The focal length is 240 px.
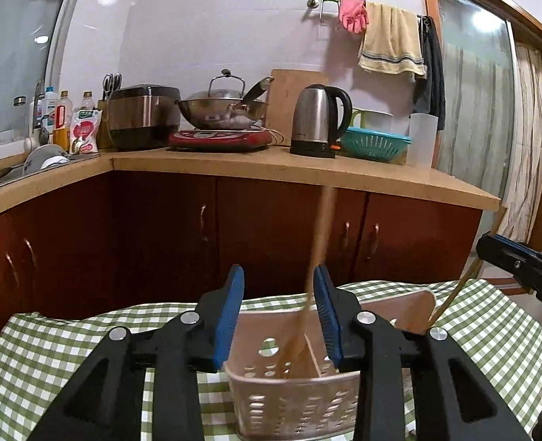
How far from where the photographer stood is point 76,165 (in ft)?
1.634

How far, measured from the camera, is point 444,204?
0.504 m

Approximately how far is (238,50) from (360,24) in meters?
0.573

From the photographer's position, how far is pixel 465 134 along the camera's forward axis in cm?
109.6

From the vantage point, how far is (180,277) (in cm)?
72.0

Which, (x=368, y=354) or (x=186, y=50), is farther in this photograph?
(x=186, y=50)

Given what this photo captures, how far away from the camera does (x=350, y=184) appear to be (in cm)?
52.2

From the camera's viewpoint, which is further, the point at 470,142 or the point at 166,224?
the point at 470,142

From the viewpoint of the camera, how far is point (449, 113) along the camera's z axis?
42.47 inches

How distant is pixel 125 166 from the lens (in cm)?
61.0

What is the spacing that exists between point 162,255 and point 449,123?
1618 mm

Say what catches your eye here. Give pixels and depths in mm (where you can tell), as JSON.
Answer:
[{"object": "blurred wooden chopstick", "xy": [318, 248]}, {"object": "pink utensil basket", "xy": [298, 403], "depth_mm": 131}]

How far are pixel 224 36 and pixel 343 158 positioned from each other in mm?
843

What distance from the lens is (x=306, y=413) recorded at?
141mm

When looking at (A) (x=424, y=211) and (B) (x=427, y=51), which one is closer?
(A) (x=424, y=211)

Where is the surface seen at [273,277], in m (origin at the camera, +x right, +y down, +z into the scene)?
(0.008, 0.157, 0.657)

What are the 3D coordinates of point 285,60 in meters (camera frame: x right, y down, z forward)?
(0.062, -0.717, 0.936)

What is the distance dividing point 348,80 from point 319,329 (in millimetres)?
1069
